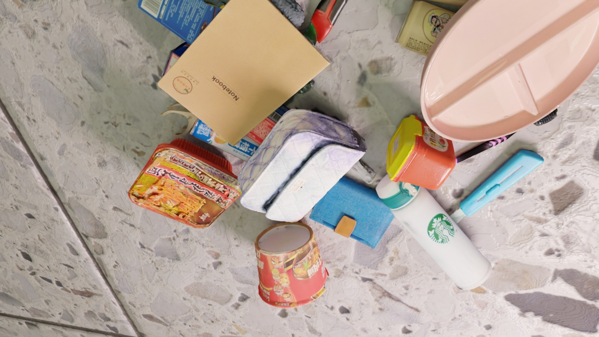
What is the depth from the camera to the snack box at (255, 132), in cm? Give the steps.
Opposite edges: (172, 49), (273, 128)
True size across the view: about 20.0 cm
Size in the image = sqrt((273 - 172)^2 + (128 - 49)^2) = 128 px
Focal length: about 430 px
Distance = focal length * true size / size in the image = 430 * 20.0 / 128 = 67.2 cm
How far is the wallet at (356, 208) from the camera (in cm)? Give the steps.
Opposite edges: (322, 197), (387, 228)
True size across the view: about 12.4 cm
Size in the image = sqrt((387 - 322)^2 + (228 - 197)^2) = 72 px
Distance = focal length * true size / size in the image = 430 * 12.4 / 72 = 74.1 cm
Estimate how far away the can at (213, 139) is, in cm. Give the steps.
Opposite edges: (194, 124), (254, 153)
True size across the view: about 10.9 cm
Size in the image = sqrt((254 - 194)^2 + (153 - 124)^2) = 67 px
Distance = focal length * true size / size in the image = 430 * 10.9 / 67 = 70.0 cm
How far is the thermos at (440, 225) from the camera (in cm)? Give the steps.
Opposite edges: (386, 176), (482, 284)
True size across the view: about 22.8 cm
Size in the image = sqrt((482 - 386)^2 + (284 - 176)^2) = 144 px
Distance = focal length * true size / size in the image = 430 * 22.8 / 144 = 68.1 cm
